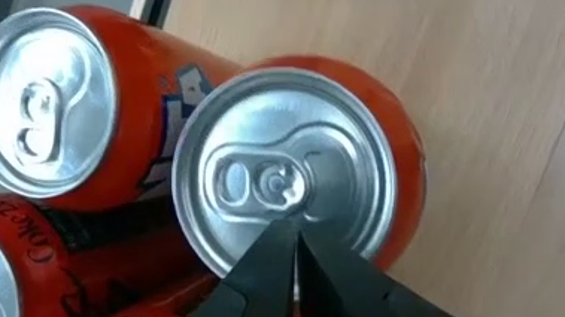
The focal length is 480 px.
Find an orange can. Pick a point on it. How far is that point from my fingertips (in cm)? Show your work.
Where the fingertips would meet: pixel (295, 242), depth ≈ 11.0 cm
Orange can: pixel (88, 85), depth ≈ 13.1 cm
Forward = object depth − fingertip depth = 13.1 − 11.0 = 2.1 cm
Right of the fingertips ≈ -5.4 cm
Down from the fingertips ≈ -3.9 cm
Straight-line distance = √(forward² + right² + down²) = √(2.1² + (-5.4)² + (-3.9)²) = 7.0 cm
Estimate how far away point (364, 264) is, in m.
0.081
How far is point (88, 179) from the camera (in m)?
0.133
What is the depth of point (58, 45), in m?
0.134
